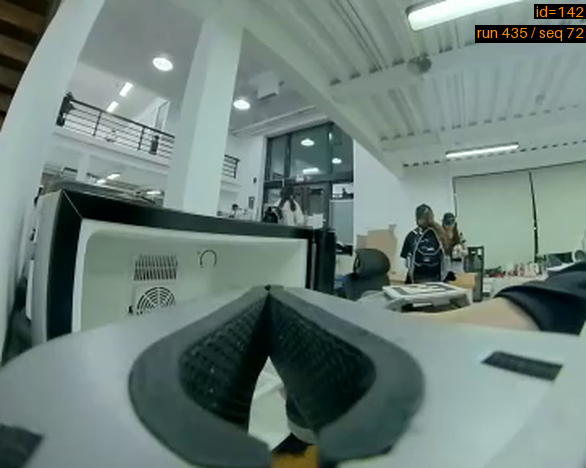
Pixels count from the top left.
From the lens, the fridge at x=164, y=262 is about forty-five centimetres away.
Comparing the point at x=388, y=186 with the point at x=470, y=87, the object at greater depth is the point at x=388, y=186.
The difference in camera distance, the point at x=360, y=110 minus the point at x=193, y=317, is three hundred two centimetres.
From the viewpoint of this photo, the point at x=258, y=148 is four hundred seventy-nine centimetres away.
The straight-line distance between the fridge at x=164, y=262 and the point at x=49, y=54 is one hundred thirty-one centimetres.
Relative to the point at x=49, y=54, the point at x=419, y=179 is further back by four hundred twenty-two centimetres.
